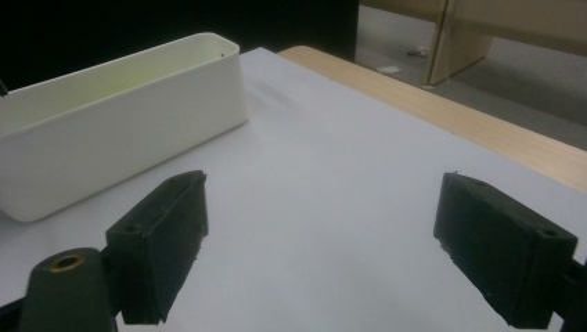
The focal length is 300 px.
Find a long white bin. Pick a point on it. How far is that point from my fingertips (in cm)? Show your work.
Where the fingertips would meet: pixel (316, 183), depth ≈ 11.2 cm
Long white bin: pixel (98, 122), depth ≈ 27.9 cm
Forward = object depth - fingertip depth = 27.9 - 11.2 = 16.7 cm
Right of the fingertips ≈ -19.0 cm
Down from the fingertips ≈ -4.7 cm
Total distance = sqrt(forward^2 + right^2 + down^2) = sqrt(16.7^2 + (-19.0)^2 + (-4.7)^2) = 25.7 cm
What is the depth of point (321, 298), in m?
0.22
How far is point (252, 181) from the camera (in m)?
0.31
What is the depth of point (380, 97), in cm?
45.6
